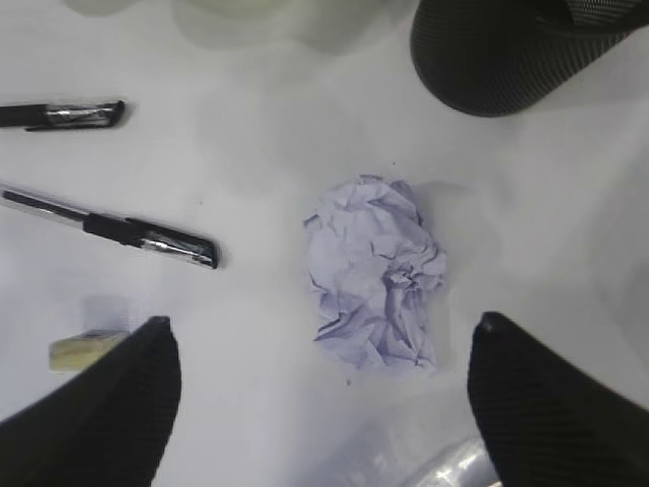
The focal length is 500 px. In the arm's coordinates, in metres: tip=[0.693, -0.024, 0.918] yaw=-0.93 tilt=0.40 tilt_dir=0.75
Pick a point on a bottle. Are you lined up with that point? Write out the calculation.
Bottle: pixel (456, 467)
Where the gripper would land: (327, 278)
Gap right in the picture: about 0.061 m
Gap up in the picture: about -0.095 m
Picture right, in the arm's axes = (cos(yaw), sin(yaw)) = (cos(-0.93), sin(-0.93)) = (0.598, -0.802)
Picture up, in the arm's axes = (-sin(yaw), cos(yaw)) = (0.802, 0.598)
Move = gap right * picture right + gap up * picture up = 0.061 * (0.598, -0.802) + (-0.095) * (0.802, 0.598) = (-0.040, -0.106) m
Goal = tip + move = (0.693, -0.024) + (-0.040, -0.106) = (0.653, -0.130) m
Length of the move = sqrt((-0.040)^2 + (-0.106)^2) = 0.113 m
Lined up (within 0.02 m)? 0.113 >= 0.02, so no
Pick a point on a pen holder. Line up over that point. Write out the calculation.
Pen holder: pixel (507, 56)
Where the gripper would land: (327, 278)
Gap right in the picture: about 0.067 m
Gap up in the picture: about 0.085 m
Picture right, in the arm's axes = (cos(yaw), sin(yaw)) = (cos(-0.93), sin(-0.93)) = (0.598, -0.802)
Picture up, in the arm's axes = (-sin(yaw), cos(yaw)) = (0.802, 0.598)
Move = gap right * picture right + gap up * picture up = 0.067 * (0.598, -0.802) + 0.085 * (0.802, 0.598) = (0.108, -0.003) m
Goal = tip + move = (0.693, -0.024) + (0.108, -0.003) = (0.801, -0.027) m
Length of the move = sqrt(0.108^2 + (-0.003)^2) = 0.108 m
Lined up already (within 0.02 m)? 0.108 >= 0.02, so no
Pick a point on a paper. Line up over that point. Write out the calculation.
Paper: pixel (378, 274)
Where the gripper would land: (327, 278)
Gap right in the picture: about 0.022 m
Gap up in the picture: about 0.002 m
Picture right, in the arm's axes = (cos(yaw), sin(yaw)) = (cos(-0.93), sin(-0.93)) = (0.598, -0.802)
Picture up, in the arm's axes = (-sin(yaw), cos(yaw)) = (0.802, 0.598)
Move = gap right * picture right + gap up * picture up = 0.022 * (0.598, -0.802) + 0.002 * (0.802, 0.598) = (0.015, -0.016) m
Goal = tip + move = (0.693, -0.024) + (0.015, -0.016) = (0.708, -0.040) m
Length of the move = sqrt(0.015^2 + (-0.016)^2) = 0.022 m
Lined up already (within 0.02 m)? 0.022 >= 0.02, so no
